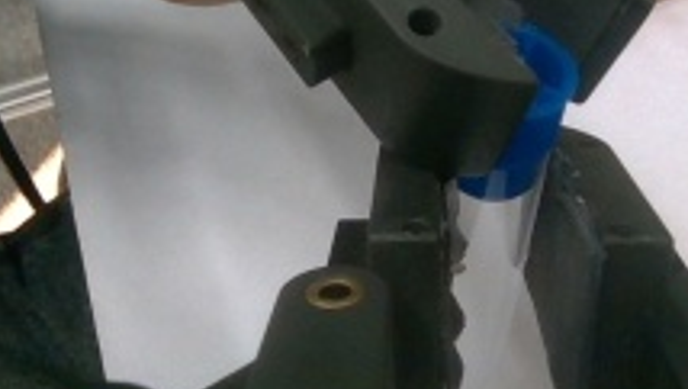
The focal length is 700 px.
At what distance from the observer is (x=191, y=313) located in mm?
246

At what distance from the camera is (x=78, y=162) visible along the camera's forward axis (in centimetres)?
29.7

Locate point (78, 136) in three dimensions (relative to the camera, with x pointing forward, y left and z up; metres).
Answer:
(0.307, 0.111, 0.025)

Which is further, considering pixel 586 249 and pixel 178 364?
pixel 178 364

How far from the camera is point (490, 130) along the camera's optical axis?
0.249ft

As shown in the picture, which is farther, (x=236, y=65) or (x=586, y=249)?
(x=236, y=65)

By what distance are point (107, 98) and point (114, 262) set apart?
0.089 meters

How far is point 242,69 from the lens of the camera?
319 mm

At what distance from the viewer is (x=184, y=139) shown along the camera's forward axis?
0.297 metres

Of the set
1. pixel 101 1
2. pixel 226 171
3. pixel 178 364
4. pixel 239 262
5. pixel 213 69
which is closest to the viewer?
pixel 178 364

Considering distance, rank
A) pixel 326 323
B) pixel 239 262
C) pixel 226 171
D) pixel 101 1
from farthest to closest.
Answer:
pixel 101 1, pixel 226 171, pixel 239 262, pixel 326 323

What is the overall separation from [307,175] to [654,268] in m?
0.209

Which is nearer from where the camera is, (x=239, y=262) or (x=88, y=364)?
(x=239, y=262)

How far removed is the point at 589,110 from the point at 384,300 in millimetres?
234

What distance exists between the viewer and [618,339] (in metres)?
0.076

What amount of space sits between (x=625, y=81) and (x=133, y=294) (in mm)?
211

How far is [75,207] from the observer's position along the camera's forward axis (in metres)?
0.283

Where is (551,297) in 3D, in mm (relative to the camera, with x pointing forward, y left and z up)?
(88, -27, -13)

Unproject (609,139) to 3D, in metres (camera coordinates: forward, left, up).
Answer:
(0.267, -0.105, 0.021)

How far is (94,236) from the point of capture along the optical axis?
27.3 centimetres

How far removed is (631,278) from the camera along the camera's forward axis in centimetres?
7.3

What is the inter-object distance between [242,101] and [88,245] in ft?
0.280

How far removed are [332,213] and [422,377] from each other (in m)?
0.184
